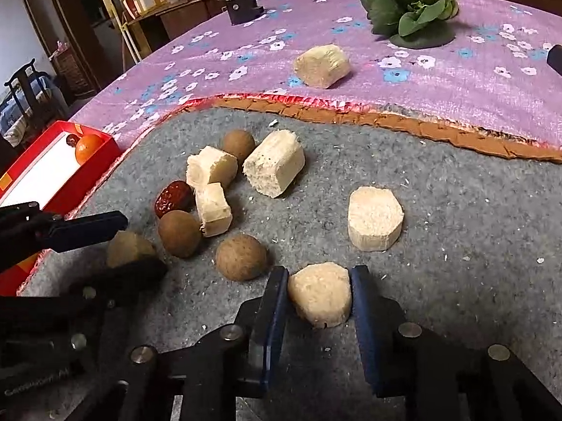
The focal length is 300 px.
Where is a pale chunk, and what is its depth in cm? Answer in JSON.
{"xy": [319, 292], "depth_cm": 11.0}
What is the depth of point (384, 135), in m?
0.18
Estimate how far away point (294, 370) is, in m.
0.10
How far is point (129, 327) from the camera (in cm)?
12.5
